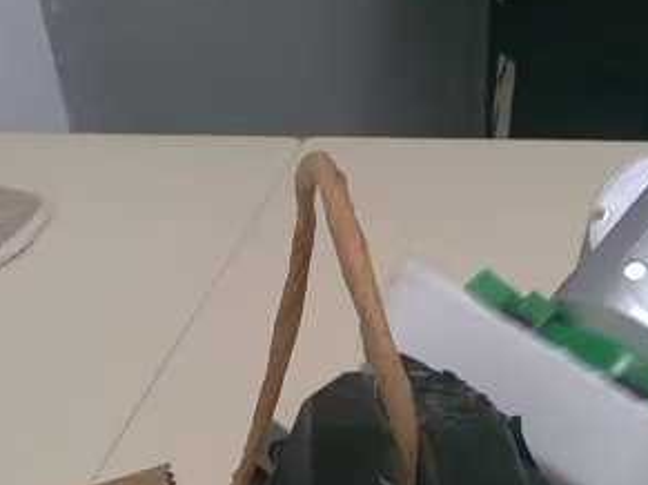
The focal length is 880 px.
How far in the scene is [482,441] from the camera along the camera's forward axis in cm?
7.1

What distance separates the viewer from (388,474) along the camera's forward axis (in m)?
0.07

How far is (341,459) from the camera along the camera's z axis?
6.9cm

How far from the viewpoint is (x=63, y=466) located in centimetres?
39.4

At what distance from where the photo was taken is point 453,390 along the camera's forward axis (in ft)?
0.26

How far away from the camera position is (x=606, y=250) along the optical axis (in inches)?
7.77

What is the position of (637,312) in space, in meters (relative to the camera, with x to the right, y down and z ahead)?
(0.064, 0.014, 0.178)

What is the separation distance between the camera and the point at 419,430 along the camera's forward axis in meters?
0.07

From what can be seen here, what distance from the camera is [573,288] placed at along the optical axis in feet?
0.64

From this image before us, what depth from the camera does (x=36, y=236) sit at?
59.5 centimetres
